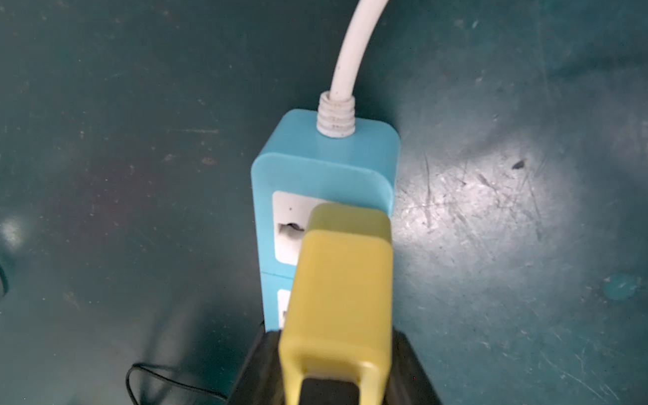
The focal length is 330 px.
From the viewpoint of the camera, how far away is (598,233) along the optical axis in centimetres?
13.3

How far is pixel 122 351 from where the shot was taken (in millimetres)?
295

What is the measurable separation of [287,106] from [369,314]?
0.275 ft

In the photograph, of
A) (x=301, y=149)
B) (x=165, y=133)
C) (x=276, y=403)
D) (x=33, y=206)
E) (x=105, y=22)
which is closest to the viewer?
(x=276, y=403)

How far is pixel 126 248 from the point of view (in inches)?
8.29

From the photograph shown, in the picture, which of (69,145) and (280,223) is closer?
(280,223)

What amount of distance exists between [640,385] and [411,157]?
16.2 cm

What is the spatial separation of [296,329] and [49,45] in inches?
6.31

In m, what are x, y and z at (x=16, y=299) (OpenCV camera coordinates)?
(-0.261, 0.075, 0.289)

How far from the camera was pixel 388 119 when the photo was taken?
0.12 metres

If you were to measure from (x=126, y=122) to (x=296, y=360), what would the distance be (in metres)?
0.14

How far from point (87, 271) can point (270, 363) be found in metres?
0.23

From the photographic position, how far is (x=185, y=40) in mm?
124

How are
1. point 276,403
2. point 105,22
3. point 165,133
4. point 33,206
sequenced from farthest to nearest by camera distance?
point 33,206 > point 165,133 > point 105,22 > point 276,403

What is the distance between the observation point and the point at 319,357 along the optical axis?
7.1 centimetres

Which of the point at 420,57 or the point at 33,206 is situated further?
the point at 33,206

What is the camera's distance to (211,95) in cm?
13.6

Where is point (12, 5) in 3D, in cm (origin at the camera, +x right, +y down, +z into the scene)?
(-13.2, -7.8, 13.2)

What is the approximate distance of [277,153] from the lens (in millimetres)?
97

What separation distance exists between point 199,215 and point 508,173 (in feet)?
0.48

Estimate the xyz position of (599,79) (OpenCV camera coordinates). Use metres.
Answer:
(0.087, -0.036, 0.103)

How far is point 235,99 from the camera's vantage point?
134 mm
